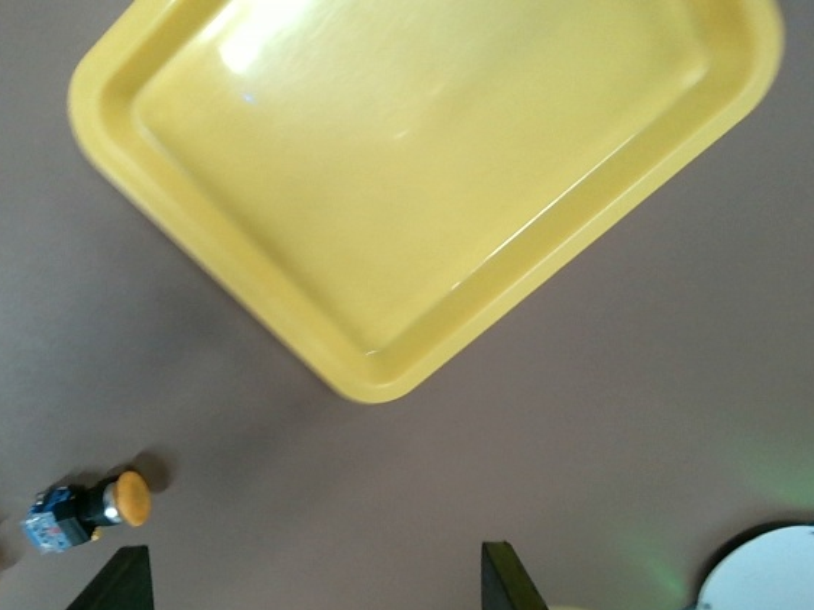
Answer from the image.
Determine if the end effector, advanced 27 centimeters along its pointing direction, would still be short of the tray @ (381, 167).
no

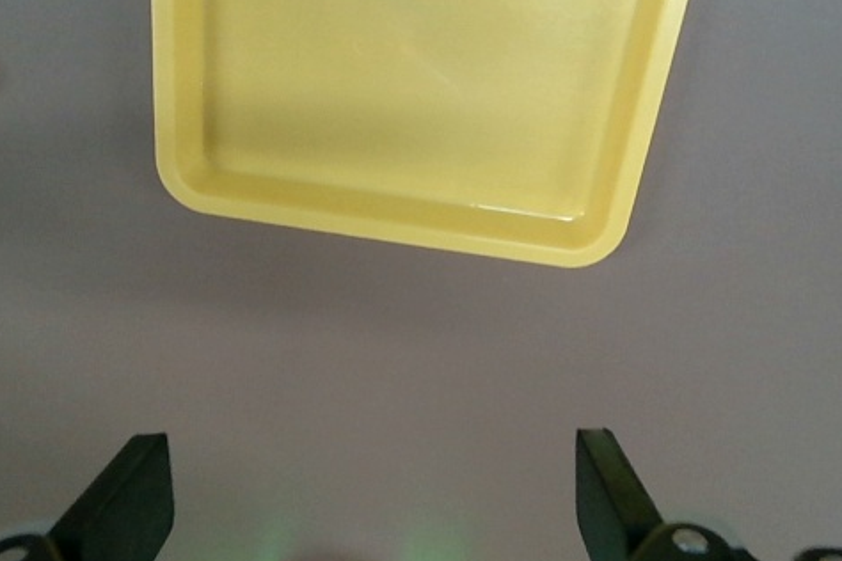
Determine if the end effector, advanced 60 centimeters along its pointing direction, would still be short of the tray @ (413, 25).
no

